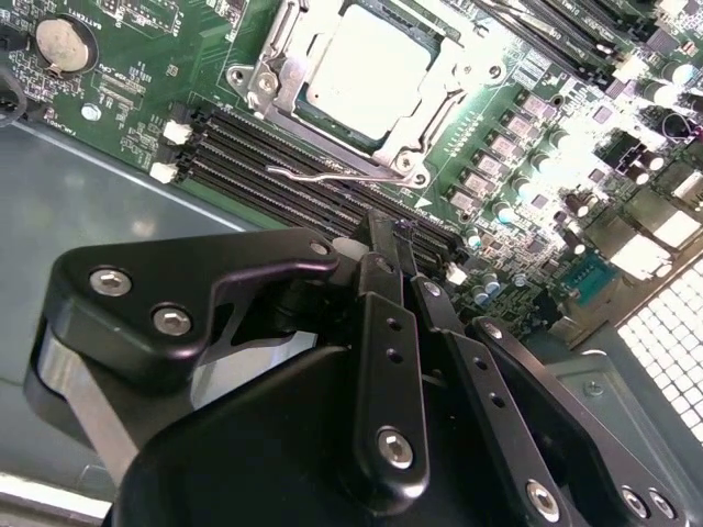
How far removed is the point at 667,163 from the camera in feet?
0.662

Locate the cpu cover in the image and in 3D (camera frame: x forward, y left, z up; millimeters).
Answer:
(434, 111), at (186, -36, 64)

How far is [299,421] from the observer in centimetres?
7.0

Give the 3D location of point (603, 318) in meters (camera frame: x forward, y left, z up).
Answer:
(0.220, -0.129, -0.029)

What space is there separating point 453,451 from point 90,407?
61 mm

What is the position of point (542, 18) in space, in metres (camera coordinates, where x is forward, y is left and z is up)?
(0.170, -0.076, 0.096)

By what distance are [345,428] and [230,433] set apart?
17mm

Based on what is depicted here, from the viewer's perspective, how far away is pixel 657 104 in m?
0.183

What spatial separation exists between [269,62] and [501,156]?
11.1 centimetres

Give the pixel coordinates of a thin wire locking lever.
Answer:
(310, 177)

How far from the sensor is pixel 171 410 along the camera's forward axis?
0.069m

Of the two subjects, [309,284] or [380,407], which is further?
[309,284]

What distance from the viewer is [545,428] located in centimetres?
9.8

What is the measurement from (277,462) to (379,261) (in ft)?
0.232

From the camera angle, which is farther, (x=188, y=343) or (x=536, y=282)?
(x=536, y=282)

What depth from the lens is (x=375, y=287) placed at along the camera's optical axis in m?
0.109

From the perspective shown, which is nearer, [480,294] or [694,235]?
[694,235]

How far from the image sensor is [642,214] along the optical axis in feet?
0.664

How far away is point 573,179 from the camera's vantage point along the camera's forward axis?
0.209 meters
